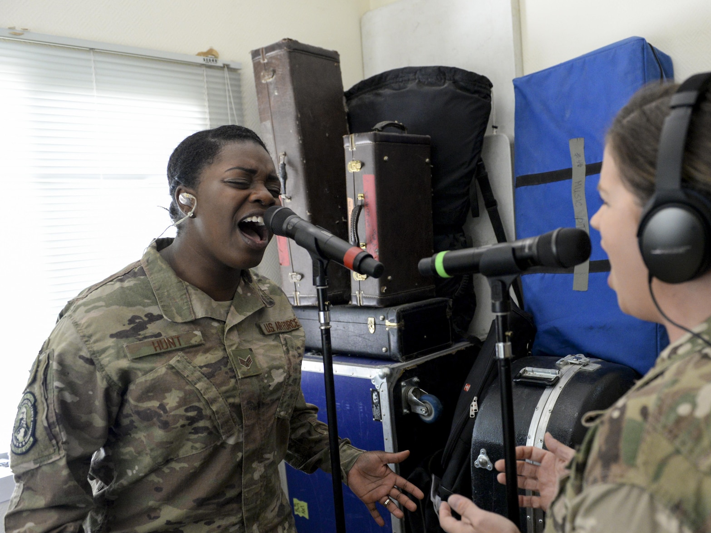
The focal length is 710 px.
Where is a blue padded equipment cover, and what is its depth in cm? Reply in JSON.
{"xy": [552, 203], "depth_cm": 177.6}
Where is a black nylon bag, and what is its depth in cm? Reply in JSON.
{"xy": [451, 148], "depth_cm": 188.5}
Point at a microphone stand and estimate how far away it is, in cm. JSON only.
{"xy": [501, 310], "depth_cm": 88.8}
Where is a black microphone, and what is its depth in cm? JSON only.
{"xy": [512, 255], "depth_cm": 86.3}
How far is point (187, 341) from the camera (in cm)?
107.7
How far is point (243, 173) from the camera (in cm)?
114.2
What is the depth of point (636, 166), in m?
0.731
